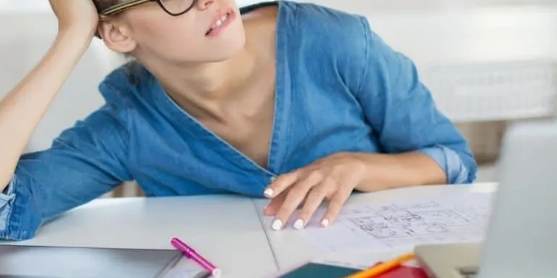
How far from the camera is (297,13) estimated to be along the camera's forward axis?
1.29 meters

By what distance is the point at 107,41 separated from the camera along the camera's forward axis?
126 cm

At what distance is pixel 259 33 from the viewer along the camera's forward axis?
130 centimetres

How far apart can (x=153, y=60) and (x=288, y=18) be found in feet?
0.73

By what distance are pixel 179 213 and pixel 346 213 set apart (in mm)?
233

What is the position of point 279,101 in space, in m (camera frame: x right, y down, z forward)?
(0.00, -0.06, 1.26)

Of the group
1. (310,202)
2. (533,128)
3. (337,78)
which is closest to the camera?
(533,128)

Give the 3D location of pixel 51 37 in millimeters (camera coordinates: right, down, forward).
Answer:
(-725, -325, 2573)

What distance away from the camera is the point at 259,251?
0.90m

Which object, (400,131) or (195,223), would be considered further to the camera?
(400,131)

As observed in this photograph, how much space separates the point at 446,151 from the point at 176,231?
1.65 ft

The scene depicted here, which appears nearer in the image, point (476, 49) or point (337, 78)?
point (337, 78)

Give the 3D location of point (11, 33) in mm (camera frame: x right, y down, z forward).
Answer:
(-848, -335, 2554)

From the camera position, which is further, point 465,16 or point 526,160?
point 465,16

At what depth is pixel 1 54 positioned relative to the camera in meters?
2.55

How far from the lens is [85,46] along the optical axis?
1.20 meters

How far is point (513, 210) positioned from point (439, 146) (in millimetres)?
774

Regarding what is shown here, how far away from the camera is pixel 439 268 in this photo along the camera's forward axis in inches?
29.7

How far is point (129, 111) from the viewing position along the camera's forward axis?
1.29 metres

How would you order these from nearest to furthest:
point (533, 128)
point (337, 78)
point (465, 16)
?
point (533, 128), point (337, 78), point (465, 16)

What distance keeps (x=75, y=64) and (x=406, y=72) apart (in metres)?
0.52

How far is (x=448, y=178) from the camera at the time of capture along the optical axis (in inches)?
50.4

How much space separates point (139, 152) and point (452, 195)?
489 millimetres
